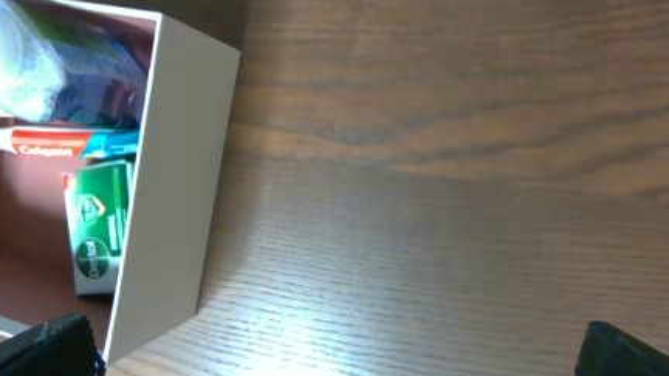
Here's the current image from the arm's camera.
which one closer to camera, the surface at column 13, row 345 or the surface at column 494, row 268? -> surface at column 13, row 345
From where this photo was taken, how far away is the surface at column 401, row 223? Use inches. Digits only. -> 12.3
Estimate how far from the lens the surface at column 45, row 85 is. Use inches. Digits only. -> 10.1
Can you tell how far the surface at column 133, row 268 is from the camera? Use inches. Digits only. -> 10.6
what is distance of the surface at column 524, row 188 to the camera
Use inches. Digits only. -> 11.6
